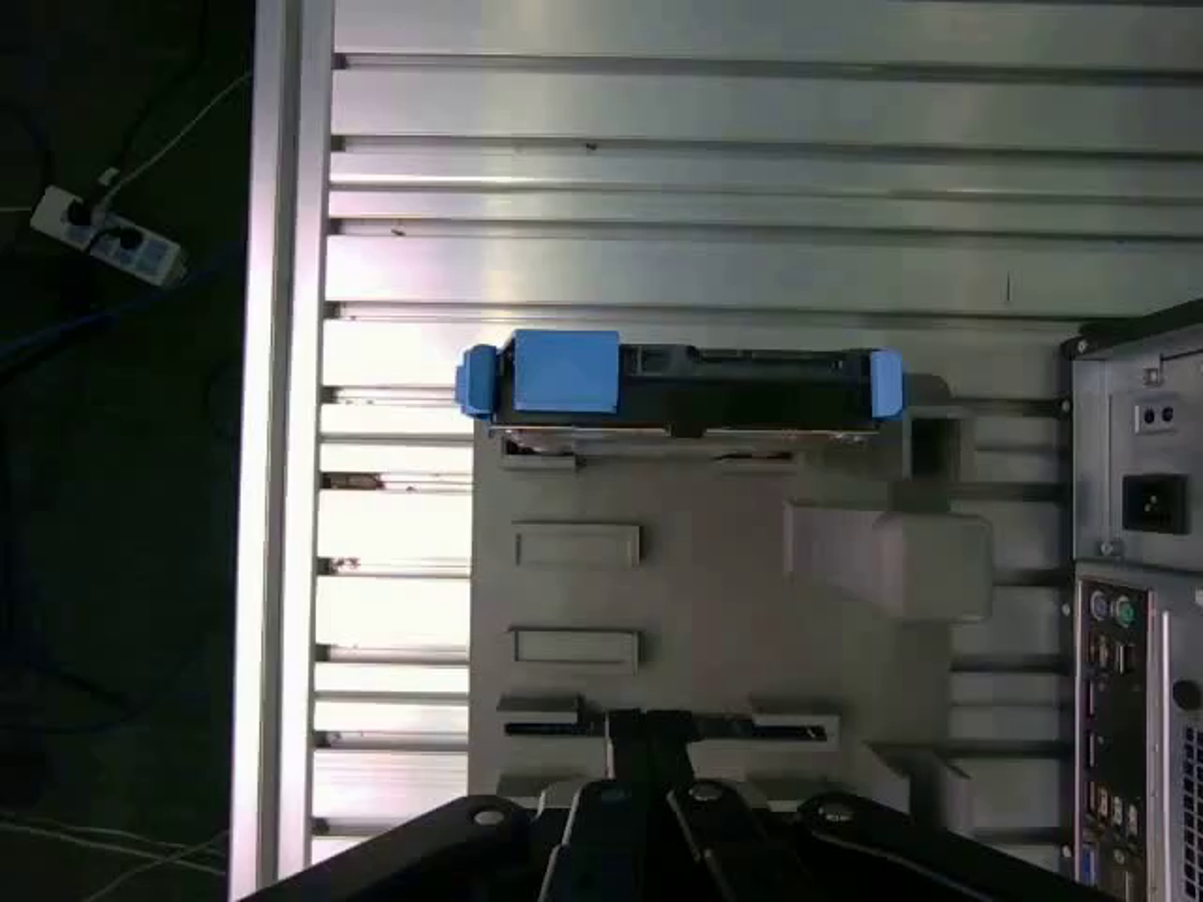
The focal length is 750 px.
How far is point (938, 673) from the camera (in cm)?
33.4
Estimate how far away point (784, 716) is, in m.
0.313
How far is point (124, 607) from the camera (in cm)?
116.3
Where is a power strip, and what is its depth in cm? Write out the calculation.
Position in the image: (156, 262)
Edge pixels: (100, 261), (120, 218)
Apparent size = sqrt((120 - 100)^2 + (261 - 218)^2) = 47 px
Physical size ≈ 7.3 cm
Depth = focal length * physical size / apparent size = 750 * 7.3 / 47 = 116.5 cm
